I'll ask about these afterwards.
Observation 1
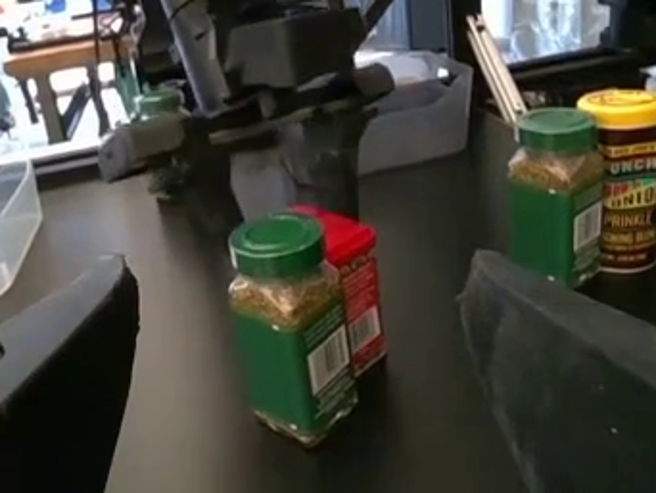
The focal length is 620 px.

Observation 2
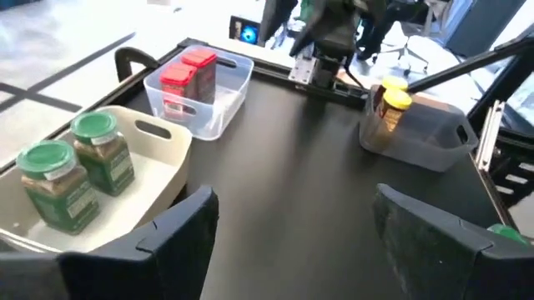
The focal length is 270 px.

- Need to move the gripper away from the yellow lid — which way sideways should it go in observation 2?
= left
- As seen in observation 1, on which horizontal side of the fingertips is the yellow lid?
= right
